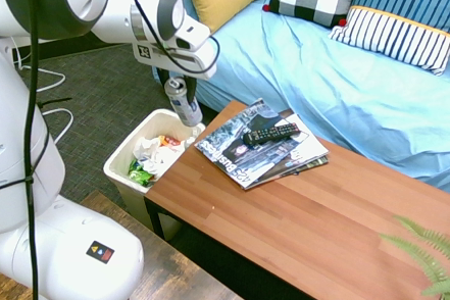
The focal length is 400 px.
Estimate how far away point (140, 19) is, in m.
0.668
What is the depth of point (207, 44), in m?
0.816
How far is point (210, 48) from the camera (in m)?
0.819
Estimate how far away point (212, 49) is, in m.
0.825
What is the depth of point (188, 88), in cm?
90.4
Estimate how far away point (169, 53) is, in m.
0.851
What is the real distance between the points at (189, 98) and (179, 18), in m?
0.253
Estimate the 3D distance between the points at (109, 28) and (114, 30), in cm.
0.9
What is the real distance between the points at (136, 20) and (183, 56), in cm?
18.2
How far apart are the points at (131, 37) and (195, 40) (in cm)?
13.8
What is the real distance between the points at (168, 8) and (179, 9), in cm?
3.7
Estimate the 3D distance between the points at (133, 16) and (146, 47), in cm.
20.8
